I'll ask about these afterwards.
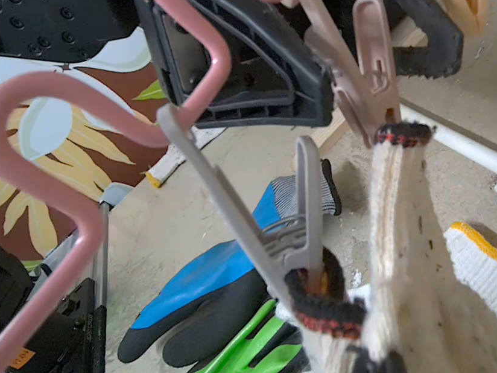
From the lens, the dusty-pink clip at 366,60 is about 14.1 centimeters away.
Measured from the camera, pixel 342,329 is 10.1 centimeters away.
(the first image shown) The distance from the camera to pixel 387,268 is 10.1 centimeters.
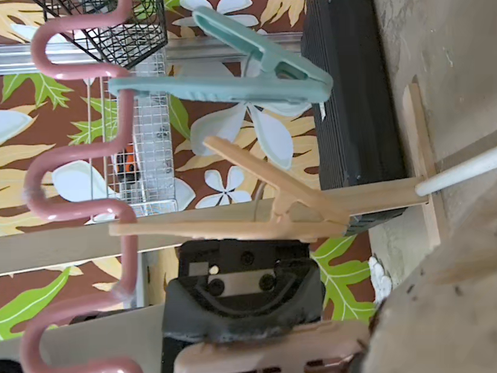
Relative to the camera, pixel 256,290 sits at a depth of 19.1 centimeters.
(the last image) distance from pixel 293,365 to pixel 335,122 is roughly 45.0 centimeters
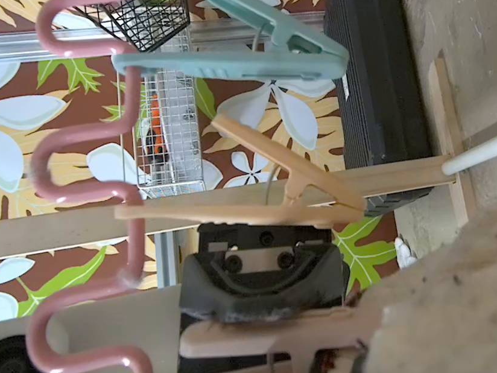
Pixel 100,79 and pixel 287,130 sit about 34.5 centimeters from each other.
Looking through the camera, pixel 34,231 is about 40.7 centimeters away.
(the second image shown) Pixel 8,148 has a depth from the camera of 84.2 centimeters.
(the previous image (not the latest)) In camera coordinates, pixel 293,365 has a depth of 13.2 centimeters.
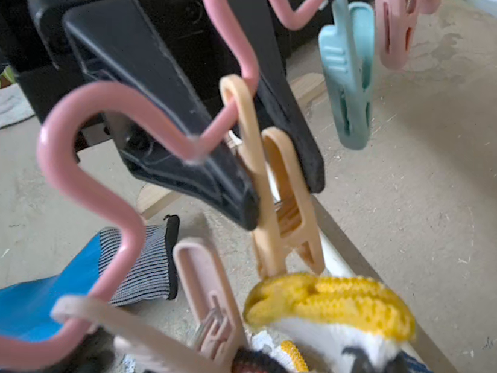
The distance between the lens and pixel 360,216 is 34.3 centimeters.
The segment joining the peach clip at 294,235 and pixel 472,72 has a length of 34.7 centimeters.
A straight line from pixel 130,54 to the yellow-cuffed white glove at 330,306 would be 9.1 centimeters long.
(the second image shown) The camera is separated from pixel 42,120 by 84.3 centimeters.
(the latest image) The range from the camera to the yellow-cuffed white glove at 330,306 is 10.1 centimeters.
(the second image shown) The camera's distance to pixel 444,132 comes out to 36.7 centimeters.
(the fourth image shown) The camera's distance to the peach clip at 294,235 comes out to 13.7 centimeters.
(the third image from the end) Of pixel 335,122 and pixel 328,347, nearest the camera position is pixel 328,347.
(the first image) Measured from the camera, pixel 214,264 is 38.4 centimeters away.
